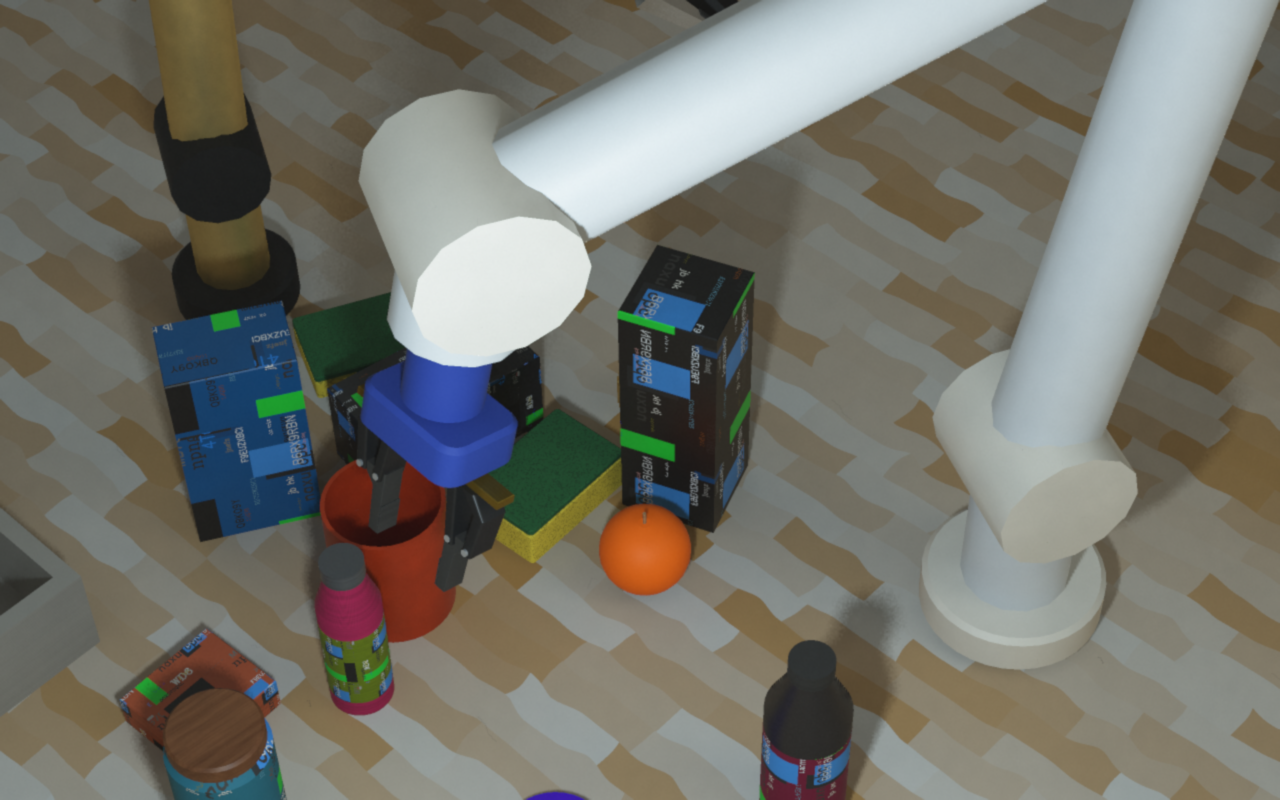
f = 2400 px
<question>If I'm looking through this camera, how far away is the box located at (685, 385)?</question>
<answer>~1.65 meters.</answer>
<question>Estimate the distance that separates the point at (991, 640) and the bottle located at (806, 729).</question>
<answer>~0.22 meters.</answer>
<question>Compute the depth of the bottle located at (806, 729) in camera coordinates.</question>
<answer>~1.49 meters.</answer>
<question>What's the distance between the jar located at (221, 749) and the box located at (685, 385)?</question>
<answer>~0.41 meters.</answer>
